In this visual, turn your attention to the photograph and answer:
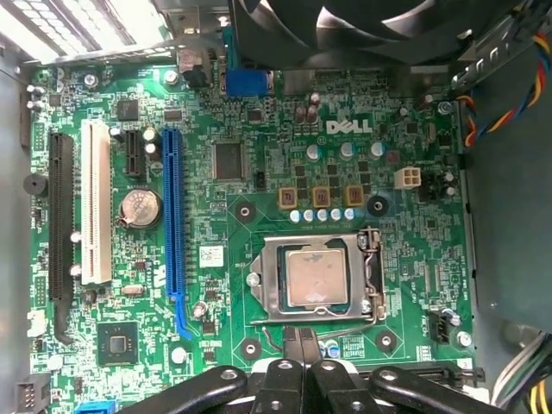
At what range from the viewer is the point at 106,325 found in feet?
0.607

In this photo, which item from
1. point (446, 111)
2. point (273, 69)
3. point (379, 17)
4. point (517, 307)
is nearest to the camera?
point (379, 17)

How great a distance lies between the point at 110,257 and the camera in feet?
0.610

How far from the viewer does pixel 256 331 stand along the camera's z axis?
0.188 metres

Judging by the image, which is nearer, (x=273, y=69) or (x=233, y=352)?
(x=273, y=69)

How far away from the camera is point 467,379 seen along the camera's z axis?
175mm

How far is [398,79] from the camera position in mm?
185

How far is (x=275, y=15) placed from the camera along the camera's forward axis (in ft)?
0.428

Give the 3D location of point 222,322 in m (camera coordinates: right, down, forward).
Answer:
(-0.029, 0.061, 0.188)

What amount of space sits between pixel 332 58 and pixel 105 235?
0.474ft

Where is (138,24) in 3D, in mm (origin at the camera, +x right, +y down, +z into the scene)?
(-67, -91, 163)

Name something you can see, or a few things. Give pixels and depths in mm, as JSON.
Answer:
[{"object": "round coin battery", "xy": [139, 208], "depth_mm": 184}, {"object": "cpu", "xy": [316, 278], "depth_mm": 183}]

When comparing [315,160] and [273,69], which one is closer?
[273,69]

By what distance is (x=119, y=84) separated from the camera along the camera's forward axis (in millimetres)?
195

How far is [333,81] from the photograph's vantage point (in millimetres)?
198

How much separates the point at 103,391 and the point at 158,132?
5.66 inches

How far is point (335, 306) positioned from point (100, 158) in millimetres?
148

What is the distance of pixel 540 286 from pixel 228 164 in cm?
16.3
